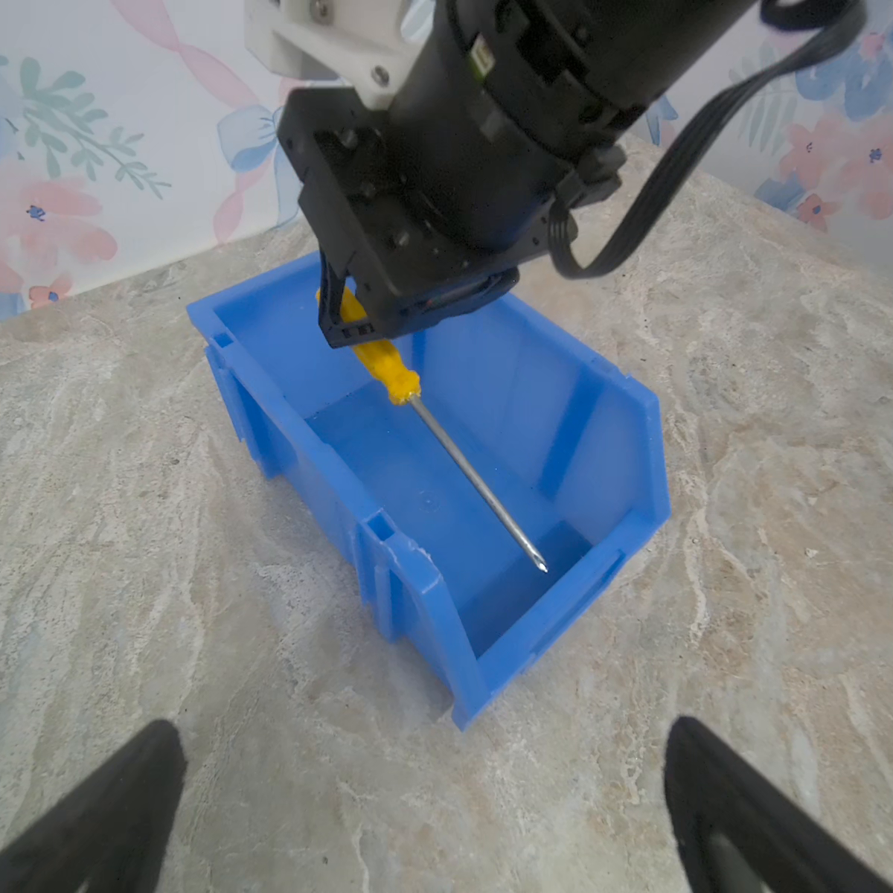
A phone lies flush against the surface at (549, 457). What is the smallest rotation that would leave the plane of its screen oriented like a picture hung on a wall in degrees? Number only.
2
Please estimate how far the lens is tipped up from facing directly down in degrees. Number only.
38
